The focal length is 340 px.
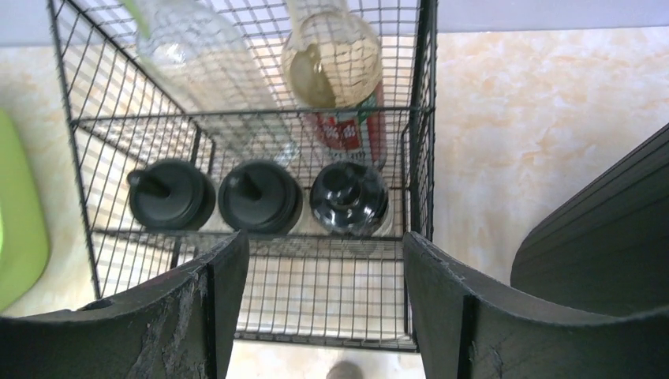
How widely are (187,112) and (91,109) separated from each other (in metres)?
0.382

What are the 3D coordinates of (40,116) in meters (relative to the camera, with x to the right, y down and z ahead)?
(-0.444, -0.114, 0.509)

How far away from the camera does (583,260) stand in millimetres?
194

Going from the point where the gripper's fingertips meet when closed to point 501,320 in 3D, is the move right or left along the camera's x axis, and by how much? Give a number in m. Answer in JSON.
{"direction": "right", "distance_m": 0.036}

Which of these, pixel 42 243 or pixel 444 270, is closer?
pixel 444 270

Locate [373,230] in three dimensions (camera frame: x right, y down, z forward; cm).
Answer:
(2.8, 2.8, 24.9)

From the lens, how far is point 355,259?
36.9cm

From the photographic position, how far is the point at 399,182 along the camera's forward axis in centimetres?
39.2

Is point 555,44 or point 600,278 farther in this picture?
point 555,44

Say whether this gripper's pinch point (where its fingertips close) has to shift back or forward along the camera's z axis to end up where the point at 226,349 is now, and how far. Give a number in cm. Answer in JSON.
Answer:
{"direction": "back", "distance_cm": 3.1}

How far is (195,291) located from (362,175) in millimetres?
157

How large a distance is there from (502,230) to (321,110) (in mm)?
255

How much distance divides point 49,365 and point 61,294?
0.480 m

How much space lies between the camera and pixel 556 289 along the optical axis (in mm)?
231

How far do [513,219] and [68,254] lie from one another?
0.538 metres

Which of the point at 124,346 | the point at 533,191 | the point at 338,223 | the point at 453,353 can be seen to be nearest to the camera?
the point at 124,346

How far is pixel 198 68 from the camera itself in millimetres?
209

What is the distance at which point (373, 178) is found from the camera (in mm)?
240

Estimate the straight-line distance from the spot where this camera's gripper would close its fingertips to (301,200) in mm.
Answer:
118

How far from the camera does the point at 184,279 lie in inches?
3.56

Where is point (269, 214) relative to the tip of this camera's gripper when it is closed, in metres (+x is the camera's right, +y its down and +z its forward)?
(-0.044, -0.004, 0.102)

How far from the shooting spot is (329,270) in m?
0.373

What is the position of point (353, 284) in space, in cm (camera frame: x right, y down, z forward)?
(2.0, 9.9, 36.6)

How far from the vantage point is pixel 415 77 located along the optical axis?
1.016 ft

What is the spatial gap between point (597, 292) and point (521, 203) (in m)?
0.205

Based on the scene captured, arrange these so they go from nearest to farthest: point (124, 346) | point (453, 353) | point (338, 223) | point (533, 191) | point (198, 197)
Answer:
point (124, 346), point (453, 353), point (338, 223), point (198, 197), point (533, 191)

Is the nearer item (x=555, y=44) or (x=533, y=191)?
(x=533, y=191)
